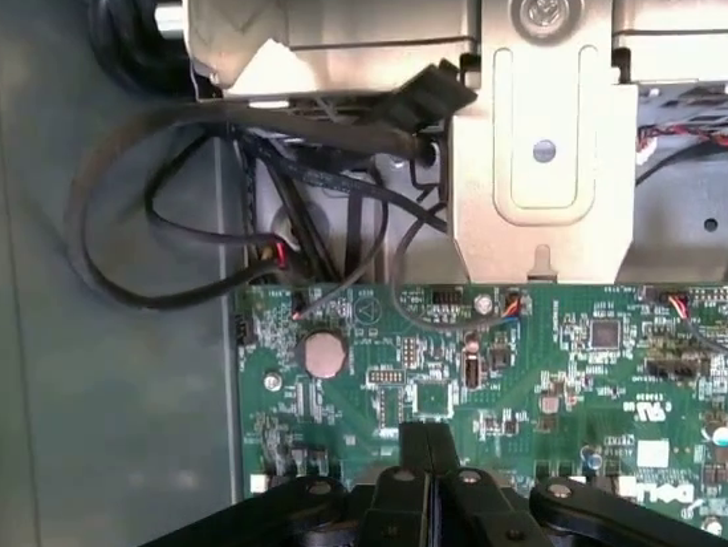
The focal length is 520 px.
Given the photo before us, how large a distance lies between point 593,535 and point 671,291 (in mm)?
150

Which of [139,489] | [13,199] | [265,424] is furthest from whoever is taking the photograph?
[265,424]

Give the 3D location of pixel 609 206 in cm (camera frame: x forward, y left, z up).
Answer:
(13.6, -6.5, 1.8)

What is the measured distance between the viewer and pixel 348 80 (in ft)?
0.479

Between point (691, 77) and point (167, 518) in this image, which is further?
point (167, 518)

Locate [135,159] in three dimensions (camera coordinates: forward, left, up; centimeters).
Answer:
(16.0, 6.9, 3.4)

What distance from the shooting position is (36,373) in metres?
0.117

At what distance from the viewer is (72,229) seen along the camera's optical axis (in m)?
0.125

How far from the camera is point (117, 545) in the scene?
0.487ft

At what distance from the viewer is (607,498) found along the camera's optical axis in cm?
9.8

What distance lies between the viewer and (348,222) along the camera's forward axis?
0.246m

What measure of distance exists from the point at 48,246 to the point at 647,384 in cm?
22.4

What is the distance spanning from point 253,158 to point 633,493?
21.8 cm

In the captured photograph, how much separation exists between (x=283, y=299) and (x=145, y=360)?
0.259 feet

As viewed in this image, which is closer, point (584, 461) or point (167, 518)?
point (167, 518)

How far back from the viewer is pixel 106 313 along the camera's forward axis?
0.144 meters

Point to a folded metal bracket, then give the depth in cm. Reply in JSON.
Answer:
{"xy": [546, 126], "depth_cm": 13.7}

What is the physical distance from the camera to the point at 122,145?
124mm
